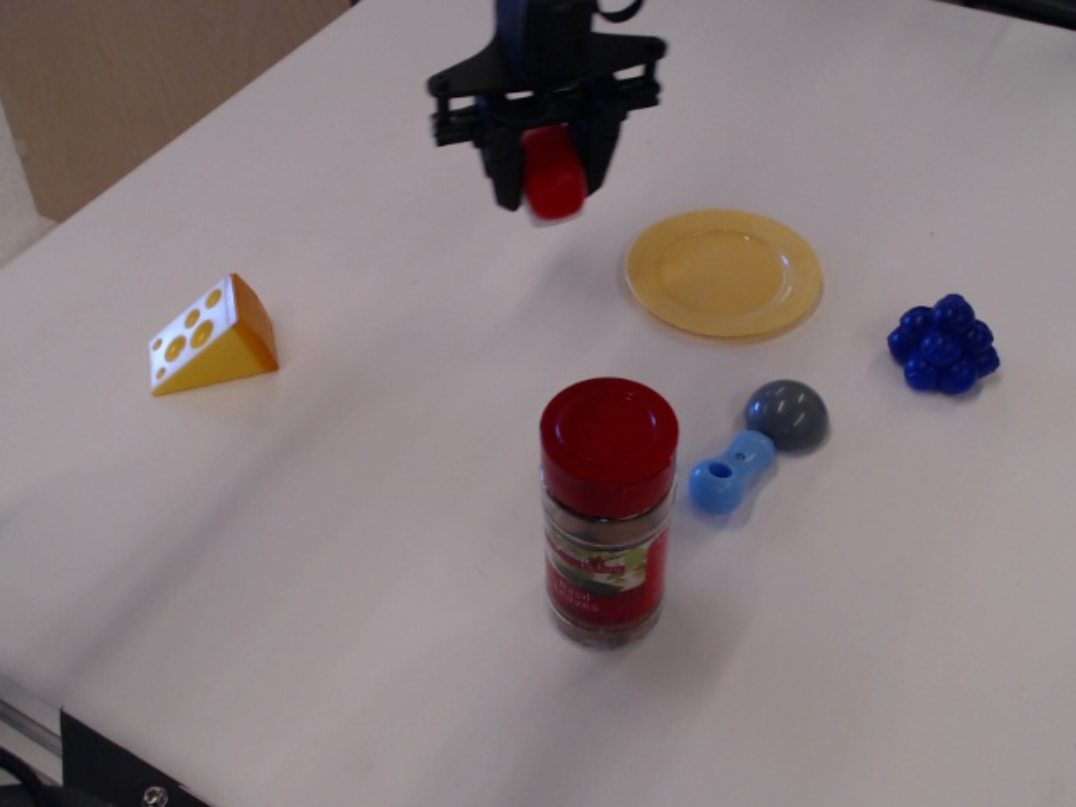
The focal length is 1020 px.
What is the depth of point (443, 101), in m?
0.418
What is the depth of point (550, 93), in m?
0.421
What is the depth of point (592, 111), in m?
0.444
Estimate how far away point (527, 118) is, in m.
0.441
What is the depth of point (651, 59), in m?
0.432
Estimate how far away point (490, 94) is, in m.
0.419
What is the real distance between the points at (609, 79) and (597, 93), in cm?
0.8
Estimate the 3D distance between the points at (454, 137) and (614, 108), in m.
0.070
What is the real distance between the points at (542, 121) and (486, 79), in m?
0.034
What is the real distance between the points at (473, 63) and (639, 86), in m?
0.075
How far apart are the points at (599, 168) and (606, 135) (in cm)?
2.1
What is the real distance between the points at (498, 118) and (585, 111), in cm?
4.2
